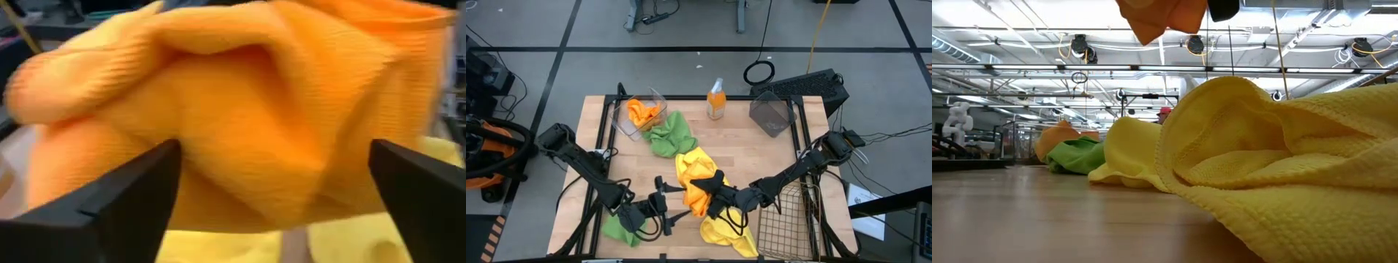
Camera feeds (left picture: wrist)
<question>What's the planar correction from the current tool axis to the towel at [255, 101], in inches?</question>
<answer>left: 0.3 in; up: 0.8 in</answer>
